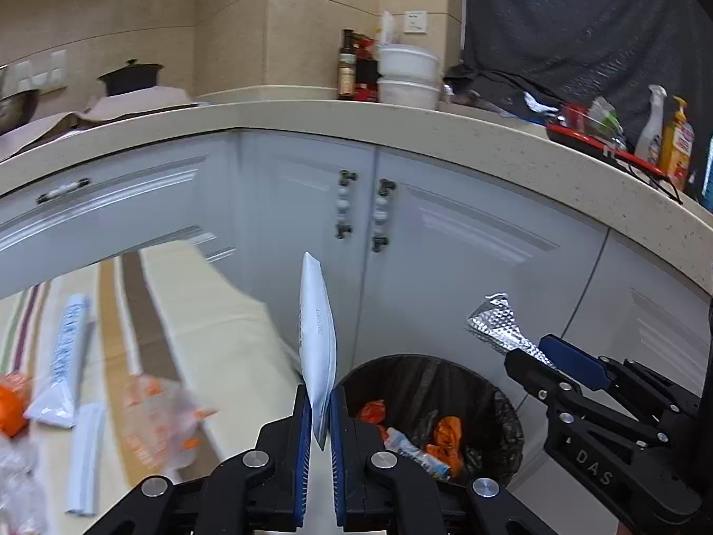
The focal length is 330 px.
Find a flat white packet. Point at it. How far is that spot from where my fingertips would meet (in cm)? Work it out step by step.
Where the fingertips would meet: pixel (321, 401), depth ≈ 13.1 cm
Flat white packet: pixel (317, 340), depth ≈ 13.4 cm
Forward = object depth − fingertip depth = 13.4 − 13.1 = 0.3 cm
Right of the fingertips ≈ -0.2 cm
Down from the fingertips ≈ -2.5 cm
Straight-line distance = √(forward² + right² + down²) = √(0.3² + (-0.2)² + (-2.5)²) = 2.5 cm
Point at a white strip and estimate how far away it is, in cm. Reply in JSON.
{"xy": [86, 456], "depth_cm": 15.0}
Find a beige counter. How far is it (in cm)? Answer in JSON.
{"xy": [374, 123], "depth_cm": 39.2}
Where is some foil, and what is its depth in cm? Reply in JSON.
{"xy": [496, 319], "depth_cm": 18.3}
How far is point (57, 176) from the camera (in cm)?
42.5
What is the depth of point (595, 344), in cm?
30.4
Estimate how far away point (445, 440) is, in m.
0.437
